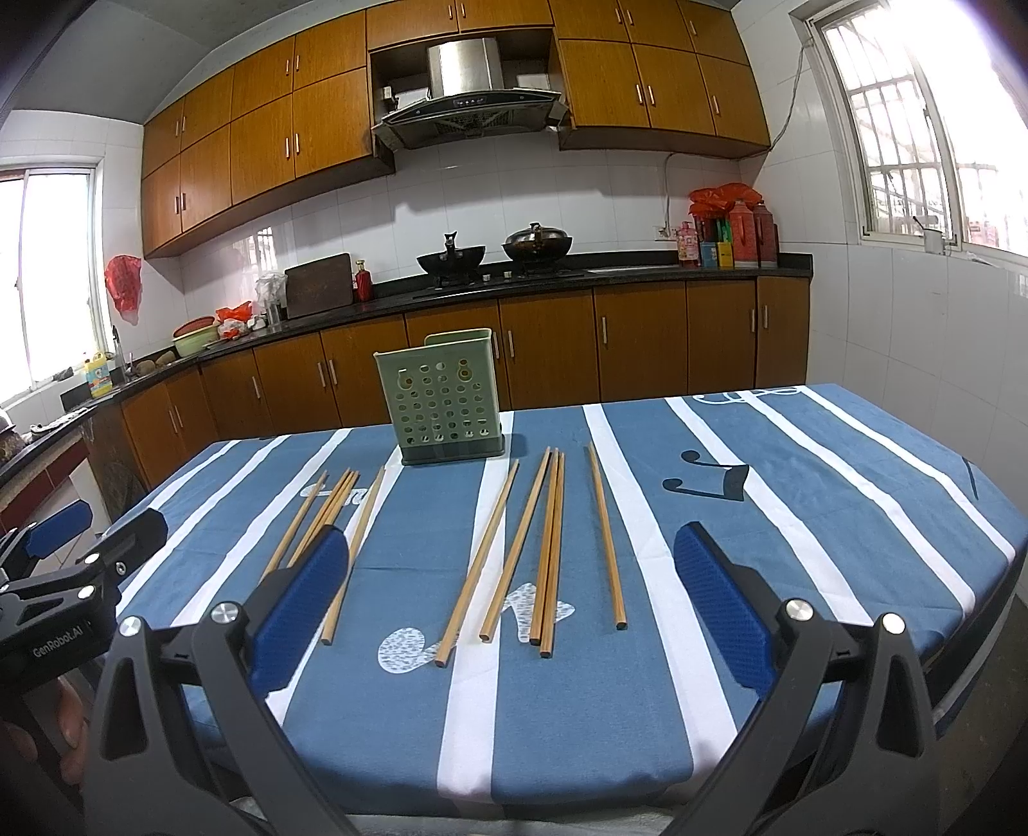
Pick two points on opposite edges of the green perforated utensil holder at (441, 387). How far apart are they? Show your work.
True size ≈ 12.9 cm
Opposite edges: (387, 403), (496, 391)
Size in the image = √((496 − 387)² + (403 − 391)²) = 110 px
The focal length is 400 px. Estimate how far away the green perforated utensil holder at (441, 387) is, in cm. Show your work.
Depth = focal length × true size / size in the image = 400 × 12.9 / 110 = 46.9 cm
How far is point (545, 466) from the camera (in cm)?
42.6
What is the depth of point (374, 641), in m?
0.228
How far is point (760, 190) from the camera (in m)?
1.645
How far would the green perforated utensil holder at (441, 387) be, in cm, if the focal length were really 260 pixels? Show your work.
Depth = focal length × true size / size in the image = 260 × 12.9 / 110 = 30.5 cm
